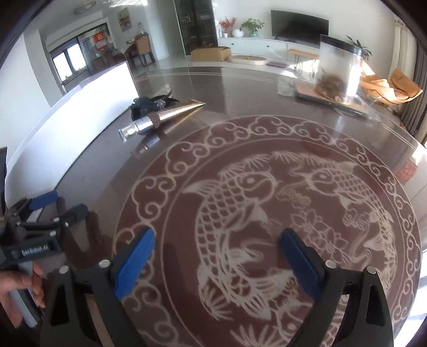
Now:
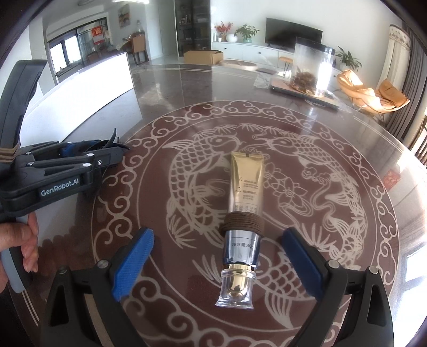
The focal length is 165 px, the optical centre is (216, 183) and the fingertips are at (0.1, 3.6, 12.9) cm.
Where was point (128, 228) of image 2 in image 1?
[156, 297]
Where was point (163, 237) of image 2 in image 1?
[197, 309]
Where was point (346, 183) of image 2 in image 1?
[383, 222]
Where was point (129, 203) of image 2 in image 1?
[153, 269]
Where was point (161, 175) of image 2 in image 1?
[186, 234]
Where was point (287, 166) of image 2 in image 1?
[327, 211]
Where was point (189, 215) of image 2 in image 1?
[224, 286]
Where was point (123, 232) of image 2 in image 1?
[152, 301]
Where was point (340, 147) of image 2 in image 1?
[376, 172]
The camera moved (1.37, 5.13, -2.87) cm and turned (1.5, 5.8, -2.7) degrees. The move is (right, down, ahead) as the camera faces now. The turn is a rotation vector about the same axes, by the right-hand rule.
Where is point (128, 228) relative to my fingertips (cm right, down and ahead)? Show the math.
In image 1: (156, 297)
Lens distortion: too large to triangulate
Depth by eye ~ 12.1 cm
Right of the camera ~ -7.5 cm
Down from the camera ~ 3.8 cm
Offset = (right, down, depth) - fingertips = (-7.5, 3.8, 12.1) - (0.1, 3.6, 12.9) = (-7.6, 0.2, -0.8) cm
Is that point where the fingertips would close? no
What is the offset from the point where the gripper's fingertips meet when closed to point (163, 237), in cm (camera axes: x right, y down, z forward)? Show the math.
In image 1: (197, 309)
Lens distortion: too large to triangulate
Depth by eye ~ 11.8 cm
Right of the camera ~ -4.1 cm
Down from the camera ~ 4.1 cm
Offset = (right, down, depth) - fingertips = (-4.1, 4.1, 11.8) - (0.1, 3.6, 12.9) = (-4.2, 0.5, -1.1) cm
Is that point where the fingertips would close? maybe
